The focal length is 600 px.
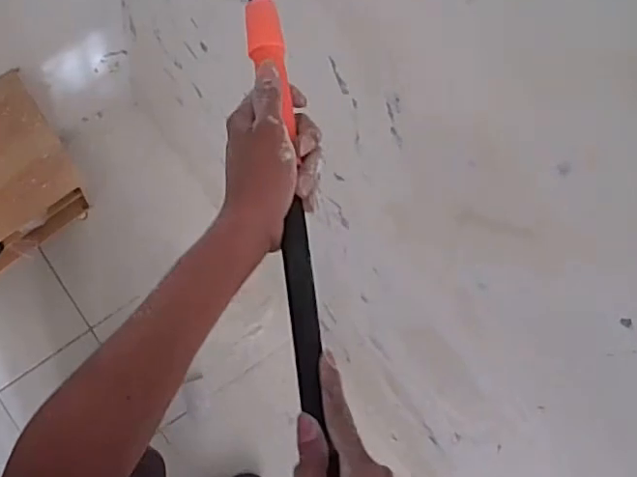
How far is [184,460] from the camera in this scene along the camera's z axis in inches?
51.16

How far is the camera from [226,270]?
1.364 ft

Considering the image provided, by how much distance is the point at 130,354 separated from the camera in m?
0.38

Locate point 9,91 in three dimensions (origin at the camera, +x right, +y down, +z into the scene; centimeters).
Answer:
(-61.6, -30.0, 105.9)

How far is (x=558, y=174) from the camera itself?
42.3cm

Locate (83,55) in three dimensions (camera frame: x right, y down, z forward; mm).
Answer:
(-515, -410, 1207)

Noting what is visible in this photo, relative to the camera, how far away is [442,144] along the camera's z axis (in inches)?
20.94

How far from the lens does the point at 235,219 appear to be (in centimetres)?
41.5

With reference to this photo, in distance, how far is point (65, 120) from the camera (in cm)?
138.7

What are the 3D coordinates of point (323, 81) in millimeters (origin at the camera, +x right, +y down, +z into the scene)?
(8, -172, 643)

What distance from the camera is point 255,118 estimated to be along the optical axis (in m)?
0.43

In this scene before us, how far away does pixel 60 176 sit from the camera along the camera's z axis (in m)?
1.08
